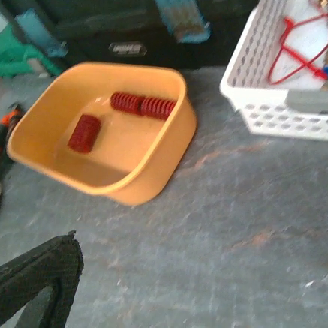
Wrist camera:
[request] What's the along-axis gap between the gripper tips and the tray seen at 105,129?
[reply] Still 12.3 inches.
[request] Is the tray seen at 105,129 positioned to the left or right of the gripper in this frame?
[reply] Going by the photo, left.
